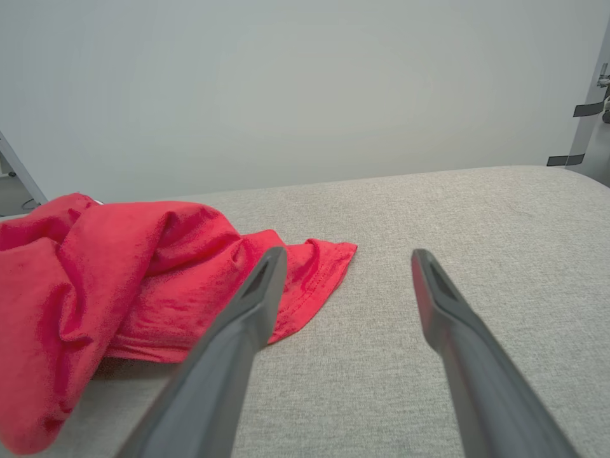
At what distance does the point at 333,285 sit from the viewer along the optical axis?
24.5cm

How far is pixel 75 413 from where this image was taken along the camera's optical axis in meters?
0.201

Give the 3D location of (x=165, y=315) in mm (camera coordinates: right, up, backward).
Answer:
(-81, -50, -190)

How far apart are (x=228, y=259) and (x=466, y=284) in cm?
17.8

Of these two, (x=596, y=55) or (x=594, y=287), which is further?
(x=596, y=55)

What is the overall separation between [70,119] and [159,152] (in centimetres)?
19.2

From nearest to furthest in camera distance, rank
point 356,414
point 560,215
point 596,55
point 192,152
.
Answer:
point 356,414, point 560,215, point 596,55, point 192,152

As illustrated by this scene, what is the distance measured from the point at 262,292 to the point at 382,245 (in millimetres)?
215

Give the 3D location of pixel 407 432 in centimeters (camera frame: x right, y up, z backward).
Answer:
(5.4, -10.8, -15.9)

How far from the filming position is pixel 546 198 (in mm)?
320

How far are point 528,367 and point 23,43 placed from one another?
35.27 inches

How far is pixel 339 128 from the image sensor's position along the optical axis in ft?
1.932

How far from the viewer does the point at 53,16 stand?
56.1 centimetres

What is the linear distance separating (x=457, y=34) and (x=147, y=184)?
697 mm

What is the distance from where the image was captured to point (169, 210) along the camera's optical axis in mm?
197

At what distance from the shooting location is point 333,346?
206 mm

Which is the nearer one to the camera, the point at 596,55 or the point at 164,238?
the point at 164,238

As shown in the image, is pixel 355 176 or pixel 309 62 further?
pixel 355 176

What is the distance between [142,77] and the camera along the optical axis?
600 mm

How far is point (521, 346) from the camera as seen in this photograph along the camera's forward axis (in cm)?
18.3

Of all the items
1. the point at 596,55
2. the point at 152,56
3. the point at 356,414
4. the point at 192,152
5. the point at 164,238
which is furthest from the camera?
the point at 192,152

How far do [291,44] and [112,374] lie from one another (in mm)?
518

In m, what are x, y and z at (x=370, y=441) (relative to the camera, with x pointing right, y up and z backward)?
(0.034, -0.112, -0.159)
